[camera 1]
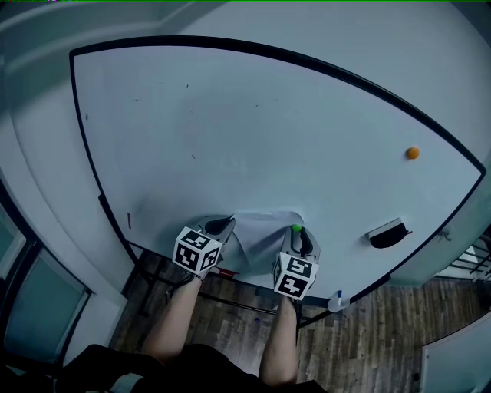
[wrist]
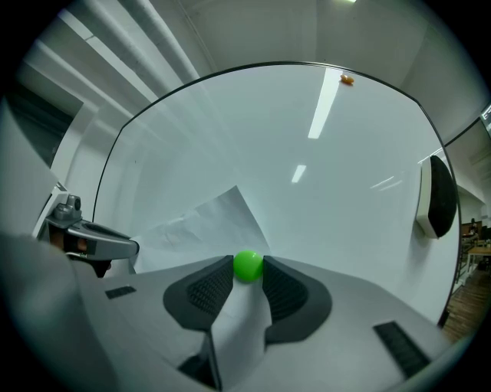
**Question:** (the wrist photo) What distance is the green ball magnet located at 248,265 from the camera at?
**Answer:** 10.3 cm

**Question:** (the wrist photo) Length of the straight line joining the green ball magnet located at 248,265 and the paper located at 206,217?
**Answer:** 6.8 cm

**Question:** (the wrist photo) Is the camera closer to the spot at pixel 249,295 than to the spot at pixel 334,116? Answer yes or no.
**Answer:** yes

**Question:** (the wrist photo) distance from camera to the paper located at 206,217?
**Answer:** 12.7 cm

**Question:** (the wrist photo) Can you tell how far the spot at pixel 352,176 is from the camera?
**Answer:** 9.8 cm

